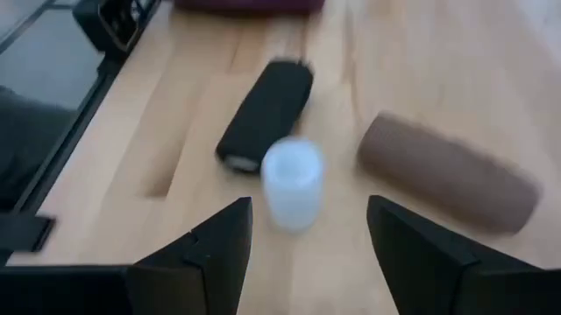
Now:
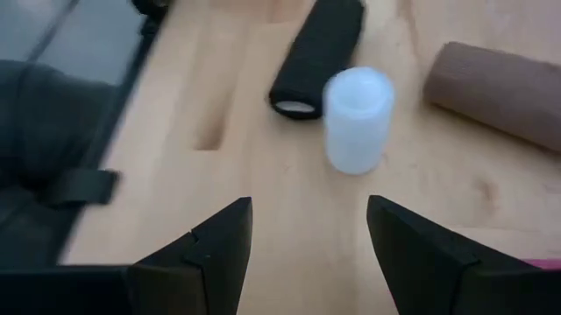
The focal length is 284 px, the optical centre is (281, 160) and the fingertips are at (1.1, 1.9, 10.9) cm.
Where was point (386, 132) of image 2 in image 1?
[320, 195]
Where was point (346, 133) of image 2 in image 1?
[282, 197]
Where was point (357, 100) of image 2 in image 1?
[290, 169]
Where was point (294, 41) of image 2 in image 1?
[245, 99]
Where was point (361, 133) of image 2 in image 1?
[295, 198]
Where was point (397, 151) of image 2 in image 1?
[335, 208]
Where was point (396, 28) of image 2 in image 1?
[340, 93]
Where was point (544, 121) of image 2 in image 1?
[453, 192]
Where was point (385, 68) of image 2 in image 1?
[327, 129]
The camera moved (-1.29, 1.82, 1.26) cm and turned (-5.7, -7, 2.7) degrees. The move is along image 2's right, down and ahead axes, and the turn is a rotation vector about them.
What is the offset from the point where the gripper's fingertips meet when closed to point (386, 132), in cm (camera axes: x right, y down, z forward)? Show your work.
In image 1: (320, 195)
Lens distortion: small
Without the rotation = (320, 195) rotated by (5.7, 7, -2.7) degrees = (357, 164)
Disparity in y = 164 - 132 = 32 px
Pixels from centre = 164 - 160 = 4 px
Depth = (focal length * move down - pixels from centre * move ahead) / disparity = (284 * 1.82 - 4 * 1.26) / 32 = (516.88 - 5.04) / 32 = 511.84 / 32 = 16.0 cm
Right of the camera = (x - centre x) * depth / focal length = (386 - 281) * 16.0 / 284 = 5.9 cm
Down from the camera = (y - centre y) * depth / focal length = (132 - 160) * 16.0 / 284 = -1.6 cm
From the fingertips = (right, down, depth) - fingertips = (5.9, -1.6, 16.0) - (1.1, 1.9, 10.9) = (4.8, -3.5, 5.1) cm
Between the fingers? no
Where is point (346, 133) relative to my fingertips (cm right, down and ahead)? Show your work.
In image 1: (282, 197)
Lens distortion: small
Without the rotation = (282, 197) rotated by (5.7, 7, -2.7) degrees = (318, 168)
Disparity in y = 168 - 133 = 35 px
Pixels from centre = 168 - 160 = 8 px
Depth = (focal length * move down - pixels from centre * move ahead) / disparity = (284 * 1.82 - 8 * 1.26) / 35 = (516.88 - 10.08) / 35 = 506.8 / 35 = 14.5 cm
Right of the camera = (x - centre x) * depth / focal length = (346 - 281) * 14.5 / 284 = 3.3 cm
Down from the camera = (y - centre y) * depth / focal length = (133 - 160) * 14.5 / 284 = -1.4 cm
From the fingertips = (right, down, depth) - fingertips = (3.3, -1.4, 14.5) - (1.1, 1.9, 10.9) = (2.2, -3.3, 3.6) cm
Between the fingers? no
